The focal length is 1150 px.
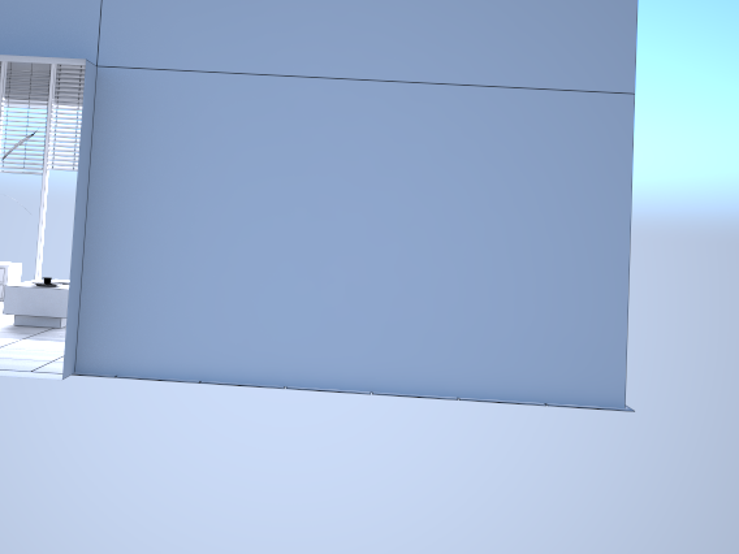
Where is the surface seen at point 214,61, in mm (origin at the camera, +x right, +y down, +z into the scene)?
(-1127, -1556, 8192)

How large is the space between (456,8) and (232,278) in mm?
2540

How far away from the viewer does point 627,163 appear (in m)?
8.29

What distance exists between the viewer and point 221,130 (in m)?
8.21

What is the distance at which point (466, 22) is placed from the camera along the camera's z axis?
324 inches

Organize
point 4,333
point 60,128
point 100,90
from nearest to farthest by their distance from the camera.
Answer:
1. point 100,90
2. point 4,333
3. point 60,128

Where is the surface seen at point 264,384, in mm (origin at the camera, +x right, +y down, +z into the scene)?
(-747, 759, 8299)

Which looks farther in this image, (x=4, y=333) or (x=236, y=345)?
(x=4, y=333)

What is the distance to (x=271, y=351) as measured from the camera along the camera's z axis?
829 centimetres

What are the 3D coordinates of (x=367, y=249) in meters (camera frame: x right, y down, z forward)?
(-0.01, -0.20, 8.28)

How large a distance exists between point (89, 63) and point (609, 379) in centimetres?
430

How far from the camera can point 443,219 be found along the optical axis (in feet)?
27.2

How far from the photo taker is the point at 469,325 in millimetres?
8316

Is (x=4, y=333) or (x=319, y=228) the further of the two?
(x=4, y=333)

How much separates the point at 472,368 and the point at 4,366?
11.1 ft

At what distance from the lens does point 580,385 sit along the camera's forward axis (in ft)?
27.4

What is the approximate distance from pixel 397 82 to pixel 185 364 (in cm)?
253

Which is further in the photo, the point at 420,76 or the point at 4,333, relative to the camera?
the point at 4,333

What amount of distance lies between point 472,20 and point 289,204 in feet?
6.19

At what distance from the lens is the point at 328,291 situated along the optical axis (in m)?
8.28

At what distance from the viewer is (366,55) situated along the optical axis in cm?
821

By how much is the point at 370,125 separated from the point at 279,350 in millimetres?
1737

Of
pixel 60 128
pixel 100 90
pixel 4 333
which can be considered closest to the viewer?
pixel 100 90
